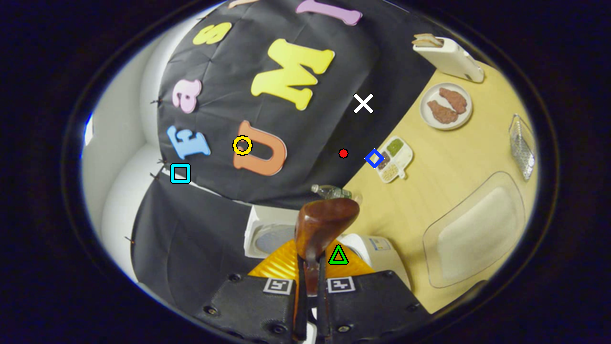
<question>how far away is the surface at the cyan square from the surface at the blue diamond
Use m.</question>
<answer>1.187 meters</answer>
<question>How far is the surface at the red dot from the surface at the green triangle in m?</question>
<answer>0.685 meters</answer>
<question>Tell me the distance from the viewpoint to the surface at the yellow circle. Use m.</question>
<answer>0.760 meters</answer>
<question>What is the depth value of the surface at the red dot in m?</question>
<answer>0.738 meters</answer>
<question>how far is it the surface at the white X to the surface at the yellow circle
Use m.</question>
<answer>0.647 meters</answer>
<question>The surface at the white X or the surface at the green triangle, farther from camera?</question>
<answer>The surface at the white X</answer>
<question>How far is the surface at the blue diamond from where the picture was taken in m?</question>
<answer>0.624 meters</answer>
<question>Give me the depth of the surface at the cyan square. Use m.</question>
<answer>0.794 meters</answer>
